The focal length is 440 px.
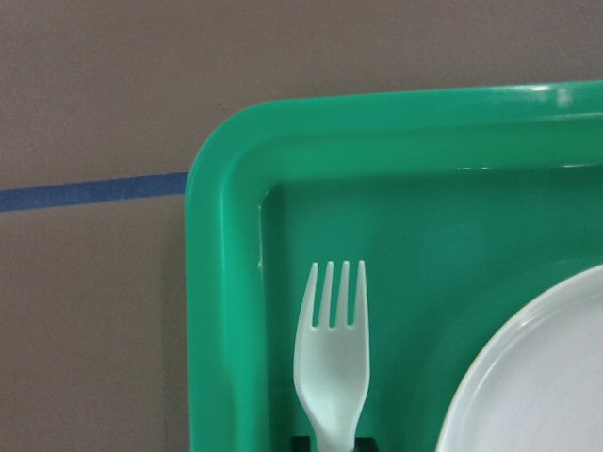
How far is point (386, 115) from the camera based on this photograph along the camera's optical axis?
0.158 m

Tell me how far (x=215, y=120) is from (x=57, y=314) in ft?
0.356

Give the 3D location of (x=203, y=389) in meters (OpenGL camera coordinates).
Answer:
(-0.034, -0.055, -0.150)

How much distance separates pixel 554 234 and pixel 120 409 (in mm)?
196

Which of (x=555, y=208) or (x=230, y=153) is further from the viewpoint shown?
(x=555, y=208)

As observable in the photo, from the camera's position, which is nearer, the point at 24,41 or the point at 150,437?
the point at 150,437

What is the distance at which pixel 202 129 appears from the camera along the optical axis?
0.194 meters

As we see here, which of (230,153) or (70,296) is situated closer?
(230,153)

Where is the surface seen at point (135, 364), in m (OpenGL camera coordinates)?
(-0.071, -0.058, -0.185)

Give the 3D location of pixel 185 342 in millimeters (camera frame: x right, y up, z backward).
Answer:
(-49, -48, -185)

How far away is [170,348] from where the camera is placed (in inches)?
7.30

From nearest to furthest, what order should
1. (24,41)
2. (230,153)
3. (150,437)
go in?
(230,153) → (150,437) → (24,41)

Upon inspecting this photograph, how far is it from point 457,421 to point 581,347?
5.7cm

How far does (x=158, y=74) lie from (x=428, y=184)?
0.129 meters

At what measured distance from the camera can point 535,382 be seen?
0.170 metres

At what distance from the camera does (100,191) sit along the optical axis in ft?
0.635

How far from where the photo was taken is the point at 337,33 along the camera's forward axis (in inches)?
7.73

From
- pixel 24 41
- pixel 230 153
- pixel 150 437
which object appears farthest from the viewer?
pixel 24 41

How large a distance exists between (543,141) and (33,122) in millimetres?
218

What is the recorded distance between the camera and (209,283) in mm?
153

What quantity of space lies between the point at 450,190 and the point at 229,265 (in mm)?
98

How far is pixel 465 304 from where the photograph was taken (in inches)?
7.11

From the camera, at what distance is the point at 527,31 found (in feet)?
0.632
